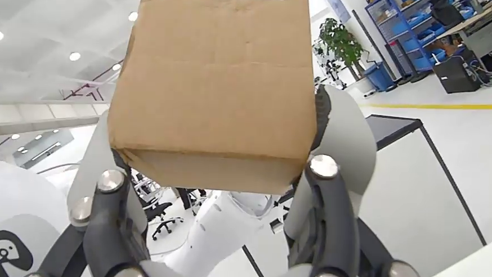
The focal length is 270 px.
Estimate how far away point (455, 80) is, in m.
3.058
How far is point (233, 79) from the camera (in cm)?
10.6
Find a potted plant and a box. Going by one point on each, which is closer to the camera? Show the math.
Potted plant: pixel (339, 40), depth ≈ 517.6 cm
Box: pixel (214, 102), depth ≈ 10.2 cm
Compare the depths: 10.2 < 517.6
Closer to the camera: box
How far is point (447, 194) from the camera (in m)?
0.863
